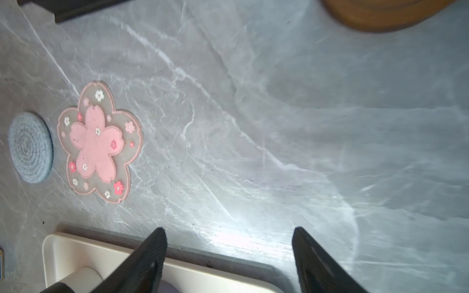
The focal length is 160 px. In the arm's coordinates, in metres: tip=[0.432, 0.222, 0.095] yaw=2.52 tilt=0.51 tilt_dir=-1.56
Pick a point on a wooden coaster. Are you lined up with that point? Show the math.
Wooden coaster: pixel (368, 15)
Where the gripper would land: (251, 188)
Gap right in the picture ≈ 0.092 m
Gap up in the picture ≈ 0.140 m
Picture right, in the arm's axes = (cos(yaw), sin(yaw)) = (cos(2.52), sin(2.52)) = (-0.813, 0.582)
Picture up, in the arm's axes = (-sin(yaw), cos(yaw)) = (-0.582, -0.813)
Move = gap right × picture right + gap up × picture up = 0.092 × (-0.813, 0.582) + 0.140 × (-0.582, -0.813) = (-0.156, -0.060) m
Goal = tip + move = (0.432, 0.222) + (-0.156, -0.060) = (0.276, 0.162) m
Length of the move = √((-0.156)² + (-0.060)²) = 0.167 m
Lined up (within 0.02 m)? 0.167 ≥ 0.02, so no
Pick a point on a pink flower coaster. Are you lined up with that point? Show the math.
Pink flower coaster: pixel (100, 132)
Where the gripper would land: (251, 188)
Gap right in the picture ≈ -0.208 m
Gap up in the picture ≈ 0.054 m
Picture right, in the arm's axes = (cos(yaw), sin(yaw)) = (cos(2.52), sin(2.52)) = (-0.813, 0.582)
Picture up, in the arm's axes = (-sin(yaw), cos(yaw)) = (-0.582, -0.813)
Move = gap right × picture right + gap up × picture up = -0.208 × (-0.813, 0.582) + 0.054 × (-0.582, -0.813) = (0.138, -0.165) m
Goal = tip + move = (0.432, 0.222) + (0.138, -0.165) = (0.570, 0.057) m
Length of the move = √(0.138² + (-0.165)²) = 0.215 m
Lined up (within 0.02 m)? 0.215 ≥ 0.02, so no
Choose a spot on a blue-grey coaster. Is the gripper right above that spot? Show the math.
Blue-grey coaster: pixel (36, 158)
Where the gripper would land: (251, 188)
Gap right in the picture ≈ -0.342 m
Gap up in the picture ≈ 0.016 m
Picture right, in the arm's axes = (cos(yaw), sin(yaw)) = (cos(2.52), sin(2.52)) = (-0.813, 0.582)
Picture up, in the arm's axes = (-sin(yaw), cos(yaw)) = (-0.582, -0.813)
Move = gap right × picture right + gap up × picture up = -0.342 × (-0.813, 0.582) + 0.016 × (-0.582, -0.813) = (0.269, -0.212) m
Goal = tip + move = (0.432, 0.222) + (0.269, -0.212) = (0.701, 0.010) m
Length of the move = √(0.269² + (-0.212)²) = 0.342 m
Lined up (within 0.02 m)? 0.342 ≥ 0.02, so no
